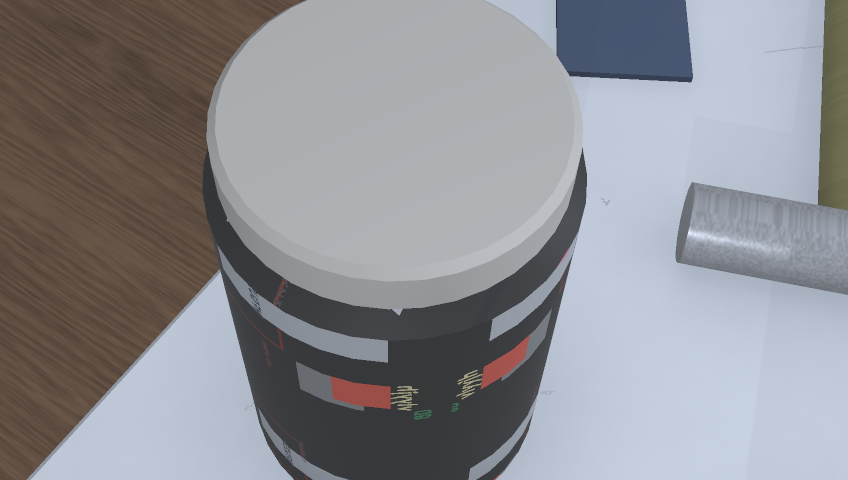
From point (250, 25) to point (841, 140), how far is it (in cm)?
107.7

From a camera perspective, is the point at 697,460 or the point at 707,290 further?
the point at 707,290

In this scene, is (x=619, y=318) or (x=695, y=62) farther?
(x=695, y=62)

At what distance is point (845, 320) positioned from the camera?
0.370 metres

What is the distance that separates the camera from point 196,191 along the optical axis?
1247 millimetres

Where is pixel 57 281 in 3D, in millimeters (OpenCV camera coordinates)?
(-378, 43, 1184)

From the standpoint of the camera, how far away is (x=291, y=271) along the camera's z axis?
0.226m

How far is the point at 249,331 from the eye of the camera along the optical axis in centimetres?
26.2

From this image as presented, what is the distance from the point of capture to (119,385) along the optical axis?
0.352 m

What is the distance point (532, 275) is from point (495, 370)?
0.031 m

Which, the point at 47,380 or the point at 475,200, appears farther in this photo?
the point at 47,380

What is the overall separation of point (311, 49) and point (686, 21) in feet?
0.748

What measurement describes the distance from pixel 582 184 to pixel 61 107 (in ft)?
3.777

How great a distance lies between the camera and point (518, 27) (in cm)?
25.0

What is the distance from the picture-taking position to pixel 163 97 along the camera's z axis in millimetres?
1314

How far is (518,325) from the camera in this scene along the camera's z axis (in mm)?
246

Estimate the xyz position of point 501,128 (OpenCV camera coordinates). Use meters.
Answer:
(0.016, -0.023, 0.236)
